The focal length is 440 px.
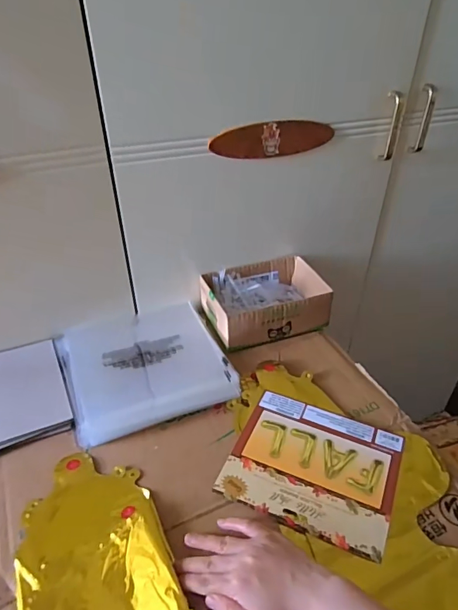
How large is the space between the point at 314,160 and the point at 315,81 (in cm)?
12.0

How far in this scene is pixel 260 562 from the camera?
0.401 meters

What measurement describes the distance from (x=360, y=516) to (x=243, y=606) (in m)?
0.163

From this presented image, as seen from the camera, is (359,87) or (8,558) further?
(359,87)

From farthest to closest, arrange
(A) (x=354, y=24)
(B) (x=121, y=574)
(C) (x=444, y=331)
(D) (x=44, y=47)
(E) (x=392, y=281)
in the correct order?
(E) (x=392, y=281) > (C) (x=444, y=331) > (D) (x=44, y=47) > (A) (x=354, y=24) > (B) (x=121, y=574)

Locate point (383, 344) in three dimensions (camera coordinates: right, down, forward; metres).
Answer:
(0.601, 0.154, 1.685)

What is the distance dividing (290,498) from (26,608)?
0.275m

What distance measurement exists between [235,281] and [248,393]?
212mm

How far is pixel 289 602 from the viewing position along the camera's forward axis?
375mm

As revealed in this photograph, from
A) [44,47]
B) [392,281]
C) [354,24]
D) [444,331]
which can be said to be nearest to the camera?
[354,24]

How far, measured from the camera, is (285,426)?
1.847 ft

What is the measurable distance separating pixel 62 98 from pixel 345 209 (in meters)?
0.806

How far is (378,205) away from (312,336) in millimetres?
284

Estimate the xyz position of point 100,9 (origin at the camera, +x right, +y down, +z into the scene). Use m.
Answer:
(-0.179, -0.415, 0.654)

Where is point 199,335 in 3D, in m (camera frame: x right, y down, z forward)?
(-0.046, 0.049, 0.699)

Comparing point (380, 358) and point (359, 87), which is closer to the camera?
point (359, 87)

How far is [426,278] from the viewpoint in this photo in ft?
4.983

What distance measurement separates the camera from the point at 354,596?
0.373m

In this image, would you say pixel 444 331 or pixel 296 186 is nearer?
pixel 296 186

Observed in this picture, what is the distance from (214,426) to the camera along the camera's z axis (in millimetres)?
575

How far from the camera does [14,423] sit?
573 mm

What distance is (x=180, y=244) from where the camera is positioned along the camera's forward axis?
2.446ft

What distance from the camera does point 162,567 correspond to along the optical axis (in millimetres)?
429
